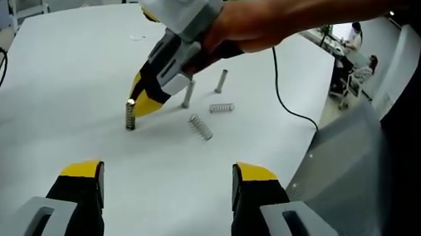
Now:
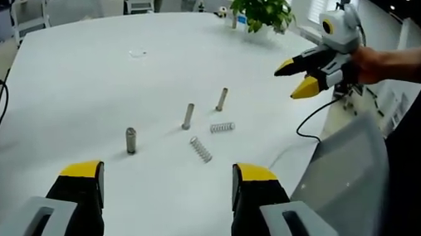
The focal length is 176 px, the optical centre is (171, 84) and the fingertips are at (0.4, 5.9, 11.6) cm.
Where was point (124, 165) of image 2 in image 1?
[123, 141]
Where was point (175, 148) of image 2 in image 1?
[175, 126]
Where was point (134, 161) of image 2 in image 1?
[133, 136]
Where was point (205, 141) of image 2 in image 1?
[205, 119]
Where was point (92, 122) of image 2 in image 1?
[90, 99]
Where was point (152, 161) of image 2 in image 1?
[151, 138]
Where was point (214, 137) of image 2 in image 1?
[214, 117]
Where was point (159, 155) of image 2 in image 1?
[159, 132]
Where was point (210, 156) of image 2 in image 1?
[210, 133]
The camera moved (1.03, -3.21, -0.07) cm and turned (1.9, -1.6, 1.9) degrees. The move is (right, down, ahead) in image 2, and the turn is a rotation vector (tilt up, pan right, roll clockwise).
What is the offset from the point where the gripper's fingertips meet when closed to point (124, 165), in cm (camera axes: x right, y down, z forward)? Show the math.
Same point in image 1: (123, 141)
Lens distortion: too large to triangulate
Estimated depth ~ 25.6 cm
Right of the camera ~ -7.6 cm
Down from the camera ~ 13.0 cm
Offset = (right, down, depth) - fingertips = (-7.6, 13.0, 25.6) - (0.4, 5.9, 11.6) = (-8.0, 7.1, 14.0) cm
If I closed now, would that point be between the fingertips? no
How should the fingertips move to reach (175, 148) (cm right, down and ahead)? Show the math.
Same point in image 1: (175, 126)
Lens distortion: too large to triangulate
Estimated depth ~ 29.7 cm
Right of the camera ~ 0.7 cm
Down from the camera ~ 11.3 cm
Offset = (right, down, depth) - fingertips = (0.7, 11.3, 29.7) - (0.4, 5.9, 11.6) = (0.3, 5.4, 18.1) cm
If I closed now, would that point be between the fingertips? no
